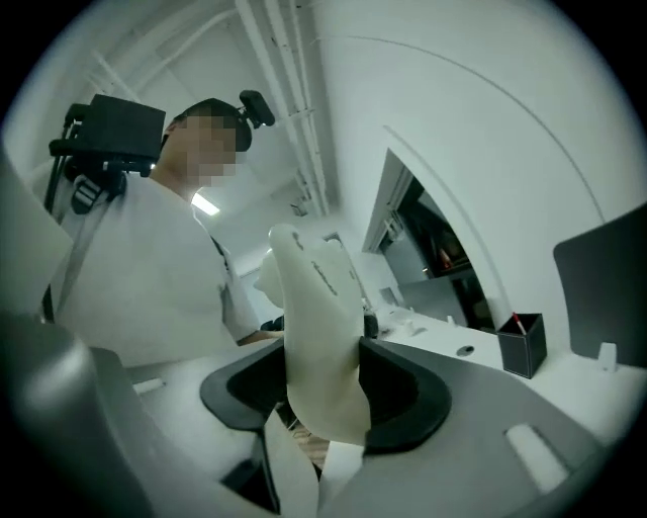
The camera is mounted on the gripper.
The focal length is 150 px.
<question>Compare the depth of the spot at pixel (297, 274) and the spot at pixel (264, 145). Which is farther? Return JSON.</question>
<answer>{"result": "spot at pixel (264, 145)"}</answer>
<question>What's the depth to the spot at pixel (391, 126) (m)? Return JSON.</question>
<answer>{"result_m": 0.64}</answer>
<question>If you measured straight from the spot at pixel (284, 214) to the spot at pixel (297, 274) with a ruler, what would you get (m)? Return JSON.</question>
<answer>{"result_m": 3.30}</answer>
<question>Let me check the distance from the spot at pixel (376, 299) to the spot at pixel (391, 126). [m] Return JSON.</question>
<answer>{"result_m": 2.41}</answer>
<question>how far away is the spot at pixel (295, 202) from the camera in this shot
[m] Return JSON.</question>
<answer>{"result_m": 3.07}</answer>
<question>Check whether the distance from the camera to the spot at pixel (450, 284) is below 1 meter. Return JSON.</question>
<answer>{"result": true}</answer>
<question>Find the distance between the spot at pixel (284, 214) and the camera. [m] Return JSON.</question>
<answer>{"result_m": 3.13}</answer>
